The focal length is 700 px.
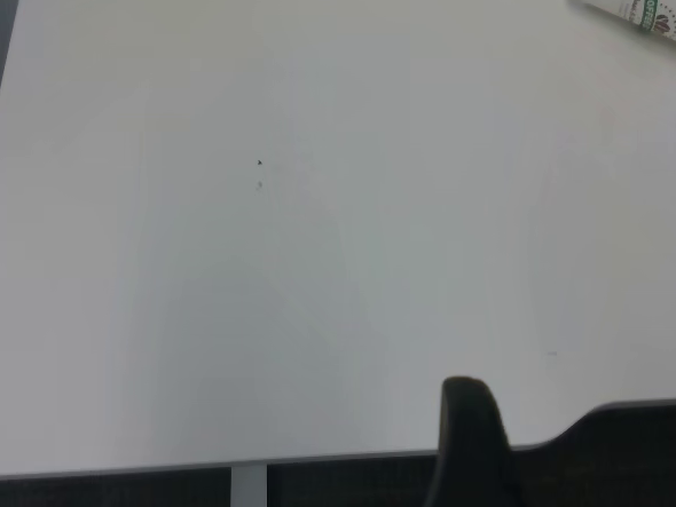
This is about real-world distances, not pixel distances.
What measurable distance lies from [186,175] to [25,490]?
38.89 inches

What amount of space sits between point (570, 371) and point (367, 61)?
313 millimetres

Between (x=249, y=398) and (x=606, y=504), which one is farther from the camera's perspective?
(x=606, y=504)

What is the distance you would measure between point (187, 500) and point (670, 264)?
1.013 meters

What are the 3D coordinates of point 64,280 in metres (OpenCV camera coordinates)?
(-0.203, 0.021, 0.526)

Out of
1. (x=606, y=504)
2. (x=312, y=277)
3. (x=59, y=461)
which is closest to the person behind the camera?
(x=59, y=461)

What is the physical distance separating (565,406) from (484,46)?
1.058 feet

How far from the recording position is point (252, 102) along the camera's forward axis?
59.9cm

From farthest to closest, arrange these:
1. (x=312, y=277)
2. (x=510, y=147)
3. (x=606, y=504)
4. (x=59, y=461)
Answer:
(x=606, y=504) > (x=510, y=147) > (x=312, y=277) > (x=59, y=461)

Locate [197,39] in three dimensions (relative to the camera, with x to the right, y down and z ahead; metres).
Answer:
(-0.124, -0.190, 0.631)

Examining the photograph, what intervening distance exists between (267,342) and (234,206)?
0.387 ft

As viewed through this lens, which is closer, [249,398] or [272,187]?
[249,398]

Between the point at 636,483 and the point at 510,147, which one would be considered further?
the point at 636,483

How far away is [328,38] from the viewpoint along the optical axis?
629 millimetres

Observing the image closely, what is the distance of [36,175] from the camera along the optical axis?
0.569 m

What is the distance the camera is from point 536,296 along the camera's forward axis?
0.512 metres

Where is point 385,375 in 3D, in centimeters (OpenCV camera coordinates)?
(3.3, 8.6, 48.7)

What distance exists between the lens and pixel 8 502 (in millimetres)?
1285

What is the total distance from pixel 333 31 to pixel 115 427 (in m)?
0.382

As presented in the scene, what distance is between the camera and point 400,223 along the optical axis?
54.3 cm

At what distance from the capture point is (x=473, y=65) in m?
0.611

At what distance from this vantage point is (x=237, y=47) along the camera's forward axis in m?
0.626

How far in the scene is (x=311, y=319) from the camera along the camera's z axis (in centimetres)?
50.8
